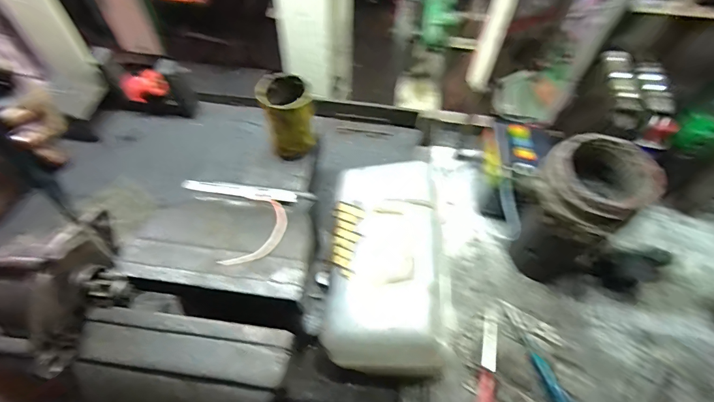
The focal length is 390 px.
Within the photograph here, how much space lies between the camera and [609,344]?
61.1 centimetres

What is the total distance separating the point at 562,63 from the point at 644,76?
0.126m

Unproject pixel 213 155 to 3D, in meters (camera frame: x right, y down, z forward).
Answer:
(-0.302, -0.096, 0.827)

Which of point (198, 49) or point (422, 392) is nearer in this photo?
point (422, 392)

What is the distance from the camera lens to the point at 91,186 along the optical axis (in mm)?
810

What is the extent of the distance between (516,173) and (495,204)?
7.8 centimetres

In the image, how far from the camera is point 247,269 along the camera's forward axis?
40.8 cm

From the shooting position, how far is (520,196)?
64.0cm

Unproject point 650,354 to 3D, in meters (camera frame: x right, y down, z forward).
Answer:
(0.453, 0.238, 0.605)

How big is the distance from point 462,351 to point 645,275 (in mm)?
343

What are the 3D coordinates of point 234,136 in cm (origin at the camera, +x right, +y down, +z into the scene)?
(-25.8, -13.6, 82.6)

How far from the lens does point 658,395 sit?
21.69 inches

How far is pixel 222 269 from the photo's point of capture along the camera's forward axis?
40.8 centimetres

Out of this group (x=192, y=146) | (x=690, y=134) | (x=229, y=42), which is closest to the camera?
(x=690, y=134)

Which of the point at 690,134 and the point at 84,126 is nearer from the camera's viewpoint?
the point at 690,134

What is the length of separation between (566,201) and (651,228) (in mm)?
357

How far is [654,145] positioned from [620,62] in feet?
0.530

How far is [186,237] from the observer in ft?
1.417

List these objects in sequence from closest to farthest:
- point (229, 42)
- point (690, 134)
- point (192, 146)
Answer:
point (690, 134), point (192, 146), point (229, 42)

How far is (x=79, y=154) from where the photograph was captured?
0.811m

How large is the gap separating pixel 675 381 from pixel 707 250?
10.20 inches

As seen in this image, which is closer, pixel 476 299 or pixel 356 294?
pixel 356 294

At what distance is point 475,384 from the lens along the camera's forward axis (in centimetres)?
57.0
